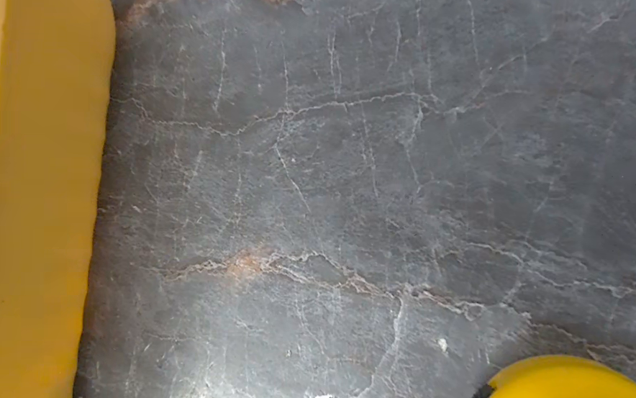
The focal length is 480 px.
Compare the depth of the spot at pixel (150,335) and the spot at pixel (487,228). Which is farther?
The spot at pixel (150,335).
distance camera the spot at pixel (39,52)
16.7 centimeters.
Guess how far the spot at pixel (362,23) is from the lens.
18.3 centimeters.
how far away is the spot at pixel (221,181) from the camera in this shot
19.5 centimeters.
What's the depth to the spot at pixel (385,6)?
18.1 centimeters.
Depth reading at the spot at pixel (53,11)?
17.2 centimeters.
